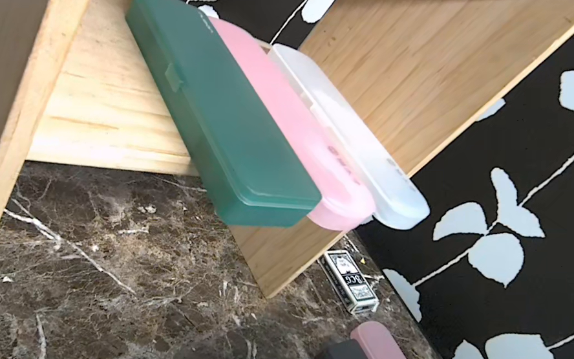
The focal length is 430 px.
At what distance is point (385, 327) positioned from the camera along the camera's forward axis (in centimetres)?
72.0

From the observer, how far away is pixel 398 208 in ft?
1.257

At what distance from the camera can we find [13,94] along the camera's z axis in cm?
16.2

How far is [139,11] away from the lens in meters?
0.305

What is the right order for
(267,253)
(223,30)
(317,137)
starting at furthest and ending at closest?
(267,253), (223,30), (317,137)

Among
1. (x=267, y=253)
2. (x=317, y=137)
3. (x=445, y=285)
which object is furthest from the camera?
(x=445, y=285)

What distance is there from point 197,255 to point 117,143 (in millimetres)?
333

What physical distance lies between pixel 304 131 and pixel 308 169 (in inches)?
1.94

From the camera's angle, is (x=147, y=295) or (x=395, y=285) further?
(x=395, y=285)

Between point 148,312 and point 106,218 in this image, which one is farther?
point 106,218

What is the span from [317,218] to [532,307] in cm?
62.5

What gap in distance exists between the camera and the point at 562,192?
0.787m

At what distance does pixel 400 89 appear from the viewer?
48.2 cm

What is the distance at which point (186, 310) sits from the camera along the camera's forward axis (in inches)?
18.21

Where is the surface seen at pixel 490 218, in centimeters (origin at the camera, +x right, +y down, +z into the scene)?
(32.9, 6.4, 84.1)

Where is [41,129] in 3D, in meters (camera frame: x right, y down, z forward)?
(-0.116, -0.023, 0.187)

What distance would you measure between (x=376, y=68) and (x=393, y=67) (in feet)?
0.058

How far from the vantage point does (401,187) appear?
41.0 centimetres

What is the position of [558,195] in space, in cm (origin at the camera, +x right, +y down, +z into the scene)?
(40.0, 2.5, 78.8)

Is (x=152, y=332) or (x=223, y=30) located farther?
(x=152, y=332)

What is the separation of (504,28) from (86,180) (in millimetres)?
436

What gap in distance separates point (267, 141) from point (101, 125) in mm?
105

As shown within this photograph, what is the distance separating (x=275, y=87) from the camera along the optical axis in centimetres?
37.4
